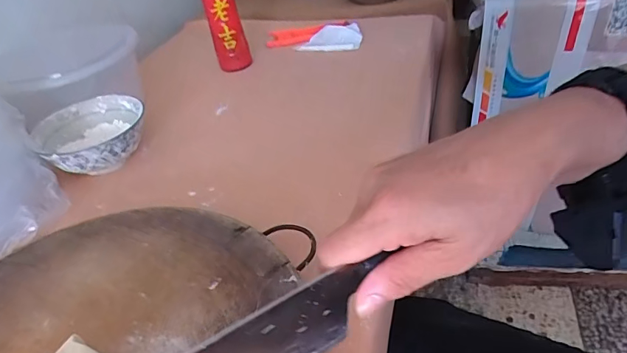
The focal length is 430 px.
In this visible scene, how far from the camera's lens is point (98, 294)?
0.368m

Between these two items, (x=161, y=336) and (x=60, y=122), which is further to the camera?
(x=60, y=122)

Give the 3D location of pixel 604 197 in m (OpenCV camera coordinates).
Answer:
(0.166, 0.012, 0.246)

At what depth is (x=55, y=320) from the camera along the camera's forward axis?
34.8 centimetres

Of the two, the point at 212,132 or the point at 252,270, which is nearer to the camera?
the point at 252,270

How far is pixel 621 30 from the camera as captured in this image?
71.5 centimetres

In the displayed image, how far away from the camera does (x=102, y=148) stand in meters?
0.539

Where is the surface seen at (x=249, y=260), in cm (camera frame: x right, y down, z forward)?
(-5.5, 7.2, 37.1)

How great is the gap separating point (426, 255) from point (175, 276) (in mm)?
244

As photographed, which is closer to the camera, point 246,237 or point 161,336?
point 161,336

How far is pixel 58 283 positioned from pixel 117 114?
0.324m

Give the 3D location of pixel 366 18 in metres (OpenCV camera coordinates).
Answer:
(0.113, -0.338, 0.924)

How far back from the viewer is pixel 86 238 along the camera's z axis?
1.405 ft

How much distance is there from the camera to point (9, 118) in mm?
516

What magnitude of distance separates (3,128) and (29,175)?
6.1 centimetres

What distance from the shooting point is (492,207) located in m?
0.195

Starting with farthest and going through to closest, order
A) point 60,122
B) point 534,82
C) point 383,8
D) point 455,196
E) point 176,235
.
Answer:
point 383,8
point 534,82
point 60,122
point 176,235
point 455,196

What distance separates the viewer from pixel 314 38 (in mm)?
843

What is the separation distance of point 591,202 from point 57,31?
3.279 ft

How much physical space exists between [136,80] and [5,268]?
37.8 cm

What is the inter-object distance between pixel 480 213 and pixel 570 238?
3.75 inches

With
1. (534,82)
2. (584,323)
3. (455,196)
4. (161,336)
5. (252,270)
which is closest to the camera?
(455,196)

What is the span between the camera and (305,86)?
87.5 cm
